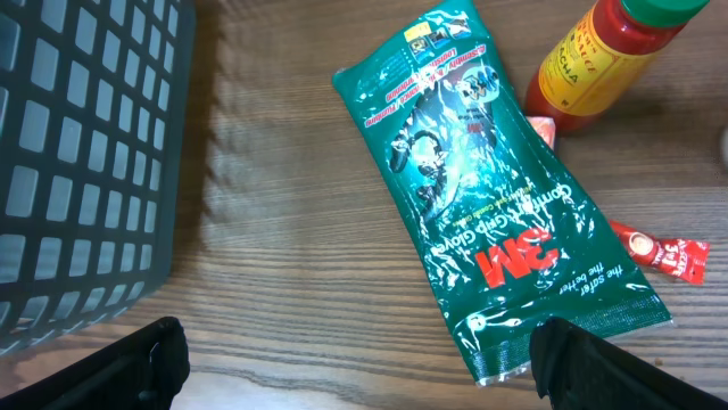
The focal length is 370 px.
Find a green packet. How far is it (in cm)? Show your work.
Position in the image: (527, 261)
Opposite edges: (418, 249), (557, 160)
Apparent size = sqrt((557 - 418)**2 + (249 - 160)**2) = 165 px
Real size ~ 12.5 cm
Distance from the camera = focal length * real size / apparent size = 370 * 12.5 / 165 = 28.0 cm
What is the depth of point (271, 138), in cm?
36.1
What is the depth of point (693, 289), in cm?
29.2
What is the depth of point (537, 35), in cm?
34.1
